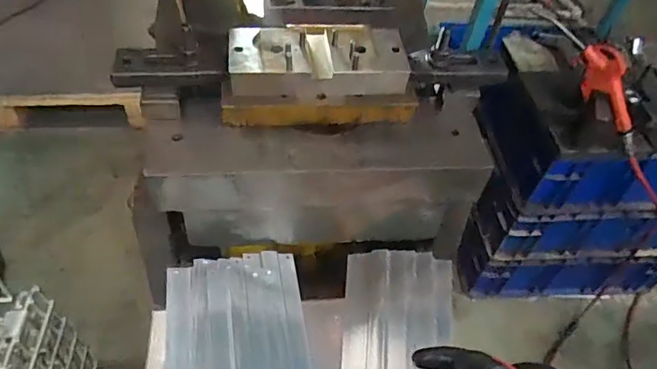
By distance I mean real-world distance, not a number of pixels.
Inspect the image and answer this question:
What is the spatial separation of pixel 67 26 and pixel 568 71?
4.027 feet

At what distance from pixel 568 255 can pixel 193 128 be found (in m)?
0.890

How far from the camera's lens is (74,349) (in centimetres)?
74.0

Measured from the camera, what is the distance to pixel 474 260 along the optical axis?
3.770 ft

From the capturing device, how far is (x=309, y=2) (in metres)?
0.468

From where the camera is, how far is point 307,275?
113.3 centimetres

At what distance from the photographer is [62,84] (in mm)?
1395

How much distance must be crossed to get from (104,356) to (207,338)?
701mm

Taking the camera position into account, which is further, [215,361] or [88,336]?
[88,336]

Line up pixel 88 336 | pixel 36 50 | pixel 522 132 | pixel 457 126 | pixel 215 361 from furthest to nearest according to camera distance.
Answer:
1. pixel 36 50
2. pixel 88 336
3. pixel 522 132
4. pixel 457 126
5. pixel 215 361

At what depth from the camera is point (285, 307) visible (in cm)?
57.3

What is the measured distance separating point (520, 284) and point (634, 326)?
28.6 centimetres

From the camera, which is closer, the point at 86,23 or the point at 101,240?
the point at 101,240

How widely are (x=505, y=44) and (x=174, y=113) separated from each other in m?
0.675

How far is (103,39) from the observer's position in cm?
142.6

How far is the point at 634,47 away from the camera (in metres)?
0.984

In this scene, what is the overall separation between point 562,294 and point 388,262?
78.5cm

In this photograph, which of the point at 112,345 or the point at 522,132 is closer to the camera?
the point at 522,132

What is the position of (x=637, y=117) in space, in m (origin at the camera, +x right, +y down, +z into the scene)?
(0.481, -0.105, 0.806)

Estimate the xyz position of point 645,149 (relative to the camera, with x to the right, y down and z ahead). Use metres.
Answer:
(0.502, -0.055, 0.818)

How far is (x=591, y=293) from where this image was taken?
4.053 feet

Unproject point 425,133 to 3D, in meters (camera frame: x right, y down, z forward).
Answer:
(0.111, -0.058, 0.589)

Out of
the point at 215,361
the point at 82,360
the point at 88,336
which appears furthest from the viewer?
the point at 88,336
